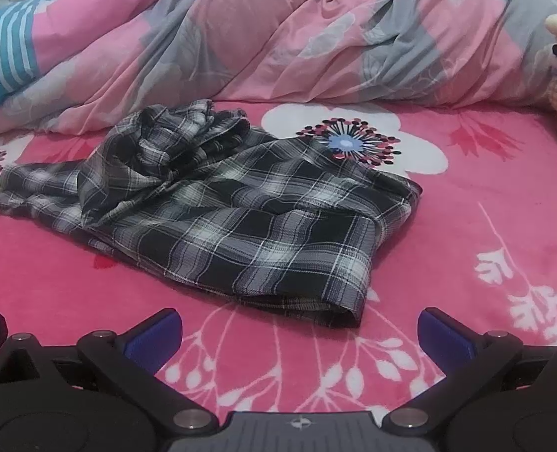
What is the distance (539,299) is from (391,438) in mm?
274

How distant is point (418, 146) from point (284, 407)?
367 millimetres

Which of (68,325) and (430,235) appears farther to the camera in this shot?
(430,235)

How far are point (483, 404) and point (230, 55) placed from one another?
560 millimetres

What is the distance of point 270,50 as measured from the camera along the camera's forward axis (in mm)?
530

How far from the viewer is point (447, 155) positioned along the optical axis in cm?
42.8

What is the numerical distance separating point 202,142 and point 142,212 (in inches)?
4.07

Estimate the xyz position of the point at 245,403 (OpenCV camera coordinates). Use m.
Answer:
(-0.022, 0.110, 0.211)

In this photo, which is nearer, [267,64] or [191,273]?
[191,273]

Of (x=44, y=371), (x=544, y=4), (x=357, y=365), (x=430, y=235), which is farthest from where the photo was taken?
(x=544, y=4)

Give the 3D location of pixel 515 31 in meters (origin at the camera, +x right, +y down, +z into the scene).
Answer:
(0.395, -0.329, 0.468)

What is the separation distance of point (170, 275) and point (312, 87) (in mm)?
370

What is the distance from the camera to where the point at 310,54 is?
49.4cm

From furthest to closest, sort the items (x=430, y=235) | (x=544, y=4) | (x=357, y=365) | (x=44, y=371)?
(x=544, y=4), (x=430, y=235), (x=357, y=365), (x=44, y=371)

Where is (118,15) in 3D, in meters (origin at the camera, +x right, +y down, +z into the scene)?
(-0.280, -0.359, 0.521)

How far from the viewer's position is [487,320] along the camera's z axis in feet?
0.782

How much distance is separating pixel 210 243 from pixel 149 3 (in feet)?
1.705

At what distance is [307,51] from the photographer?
0.496 m

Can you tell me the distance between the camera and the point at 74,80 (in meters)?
0.497

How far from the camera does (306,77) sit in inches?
20.12

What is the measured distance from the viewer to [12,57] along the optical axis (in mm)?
456

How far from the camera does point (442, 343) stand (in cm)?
11.3

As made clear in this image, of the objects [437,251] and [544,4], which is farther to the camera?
[544,4]
